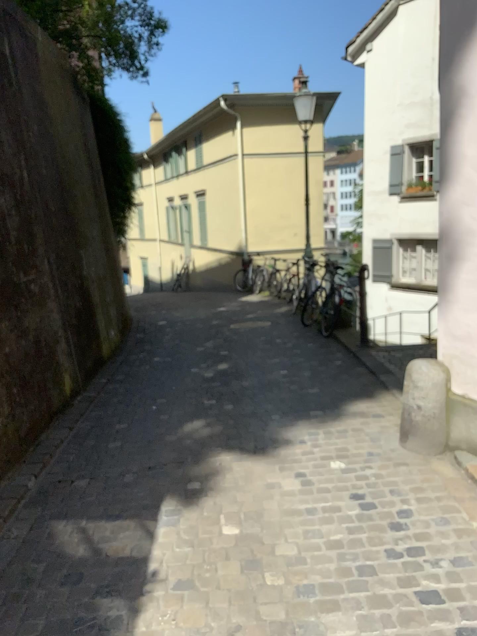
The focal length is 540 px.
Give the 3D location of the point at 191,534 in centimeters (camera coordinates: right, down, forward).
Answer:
(-23, 105, 259)

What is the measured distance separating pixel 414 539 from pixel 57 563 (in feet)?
5.33

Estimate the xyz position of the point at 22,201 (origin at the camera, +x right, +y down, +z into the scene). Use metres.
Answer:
(-1.78, -0.94, 4.40)

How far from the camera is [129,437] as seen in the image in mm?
3967

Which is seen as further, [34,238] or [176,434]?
[34,238]

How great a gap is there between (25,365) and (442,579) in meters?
2.98

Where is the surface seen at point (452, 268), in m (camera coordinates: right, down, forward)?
(1.22, -0.27, 3.08)

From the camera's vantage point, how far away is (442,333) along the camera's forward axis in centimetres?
322

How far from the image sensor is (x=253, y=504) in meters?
2.82

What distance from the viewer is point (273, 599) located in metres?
2.10

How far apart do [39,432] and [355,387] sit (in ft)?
8.66

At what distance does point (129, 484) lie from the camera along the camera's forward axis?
3.18m

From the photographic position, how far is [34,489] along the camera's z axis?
3.20 metres

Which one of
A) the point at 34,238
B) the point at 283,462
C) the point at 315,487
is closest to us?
the point at 315,487

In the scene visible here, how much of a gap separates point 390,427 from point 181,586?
2.03 m

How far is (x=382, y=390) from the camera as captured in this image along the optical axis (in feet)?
15.2

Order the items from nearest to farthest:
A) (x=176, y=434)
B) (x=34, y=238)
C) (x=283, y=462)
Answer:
(x=283, y=462) → (x=176, y=434) → (x=34, y=238)

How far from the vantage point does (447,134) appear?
119 inches

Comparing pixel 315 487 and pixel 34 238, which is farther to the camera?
pixel 34 238

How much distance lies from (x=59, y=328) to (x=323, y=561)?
3383mm

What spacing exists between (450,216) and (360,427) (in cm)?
157

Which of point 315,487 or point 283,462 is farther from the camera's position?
point 283,462

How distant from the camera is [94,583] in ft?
7.46
